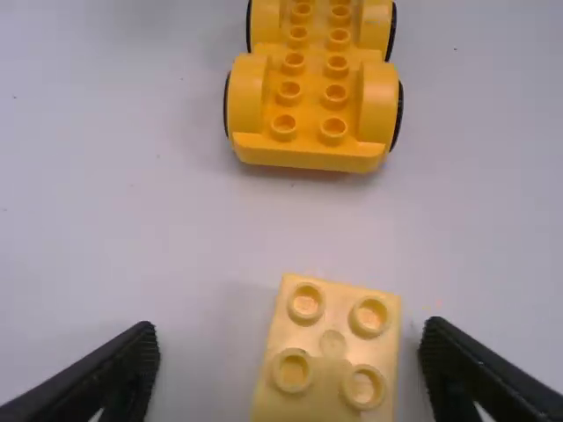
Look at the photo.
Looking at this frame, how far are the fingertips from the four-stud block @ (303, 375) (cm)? Around 1.4 cm
